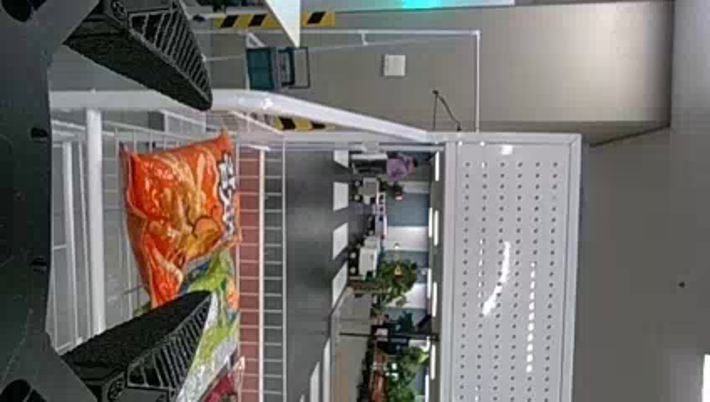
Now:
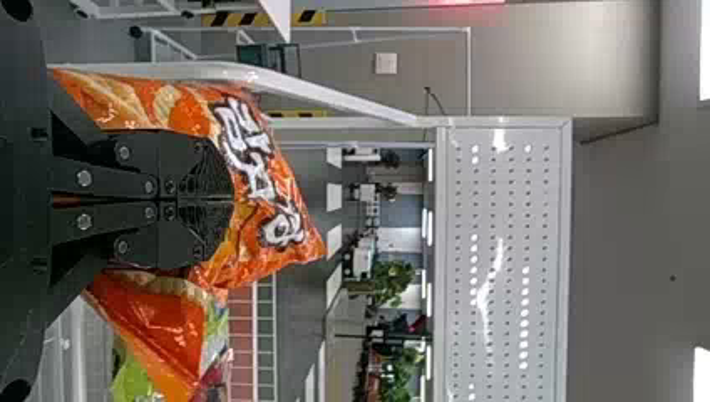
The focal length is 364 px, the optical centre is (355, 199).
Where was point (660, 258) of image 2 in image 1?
[668, 262]
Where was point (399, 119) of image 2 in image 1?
[408, 135]
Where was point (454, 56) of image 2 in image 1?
[462, 57]
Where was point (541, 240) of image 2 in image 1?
[549, 244]
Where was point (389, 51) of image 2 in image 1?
[397, 53]
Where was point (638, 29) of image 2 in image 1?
[649, 31]
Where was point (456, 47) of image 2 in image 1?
[465, 50]
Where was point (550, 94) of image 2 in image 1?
[558, 96]
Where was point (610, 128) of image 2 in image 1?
[619, 130]
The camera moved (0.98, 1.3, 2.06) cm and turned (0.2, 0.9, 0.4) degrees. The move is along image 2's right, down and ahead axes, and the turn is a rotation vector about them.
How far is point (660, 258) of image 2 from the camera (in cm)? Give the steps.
In image 1: (668, 262)
Lens distortion: small
With the camera's turn undone = (668, 262) rotated by (-0.2, -0.9, -0.4) degrees = (659, 260)
Parallax in y = 260 - 258 = 2 px, too small to triangulate
Depth ≈ 198.8 cm
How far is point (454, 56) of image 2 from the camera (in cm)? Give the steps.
In image 1: (462, 57)
Lens distortion: small
With the camera's turn undone = (462, 57) rotated by (-0.2, -0.9, -0.4) degrees = (455, 58)
Parallax in y = 58 - 56 = 2 px, too small to triangulate
Depth ≈ 213.1 cm
